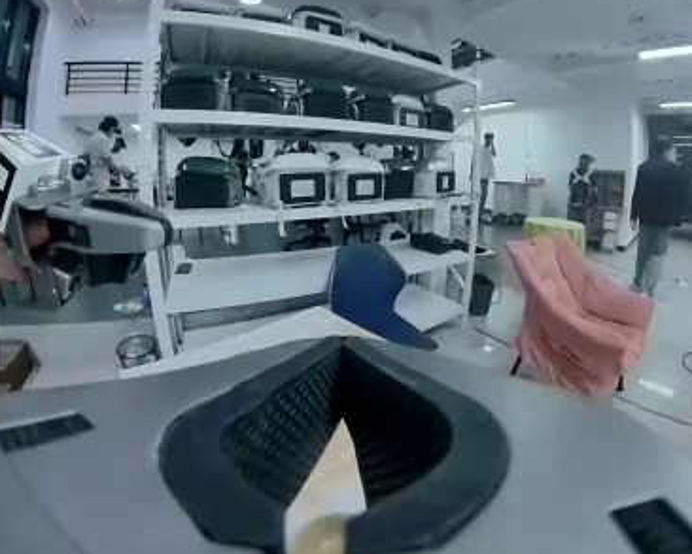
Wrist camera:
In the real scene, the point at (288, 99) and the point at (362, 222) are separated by 4.7 feet, point to point.
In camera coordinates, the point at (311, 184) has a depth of 4.3 feet.
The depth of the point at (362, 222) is 8.6 feet.
